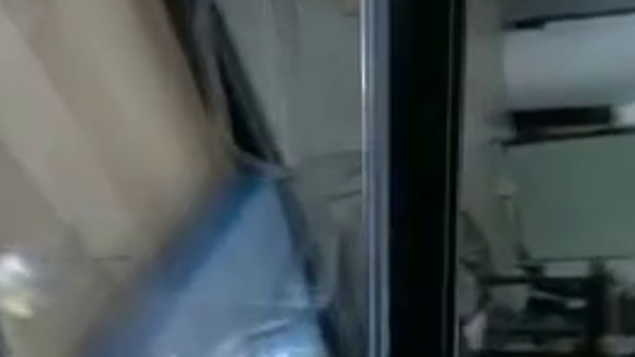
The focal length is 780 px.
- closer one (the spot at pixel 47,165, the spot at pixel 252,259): the spot at pixel 47,165
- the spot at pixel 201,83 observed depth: 43.3 centimeters
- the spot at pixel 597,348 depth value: 295.4 centimeters
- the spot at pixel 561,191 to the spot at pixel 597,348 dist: 74.1 centimeters
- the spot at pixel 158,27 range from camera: 39.7 centimeters
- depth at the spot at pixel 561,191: 338.3 centimeters
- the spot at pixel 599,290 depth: 295.5 centimeters
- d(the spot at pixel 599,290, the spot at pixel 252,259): 276.1 centimeters
